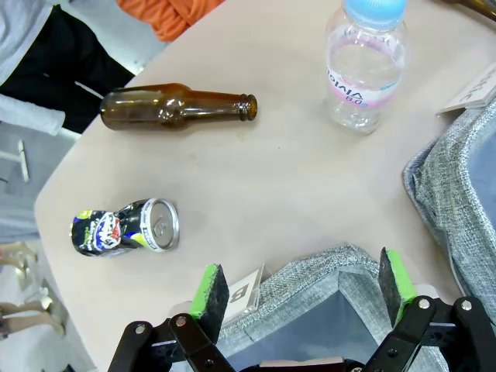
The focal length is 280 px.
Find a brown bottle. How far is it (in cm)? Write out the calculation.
Pixel: (164, 106)
Edge pixels: (177, 83), (179, 128)
Apparent size = √((179 − 177)² + (128 − 83)²) = 45 px
Physical size ≈ 4.8 cm
Depth = focal length × physical size ÷ apparent size = 280 × 4.8 ÷ 45 = 29.9 cm
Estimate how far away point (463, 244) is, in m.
0.142
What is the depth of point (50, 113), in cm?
67.5
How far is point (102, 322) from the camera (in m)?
0.307
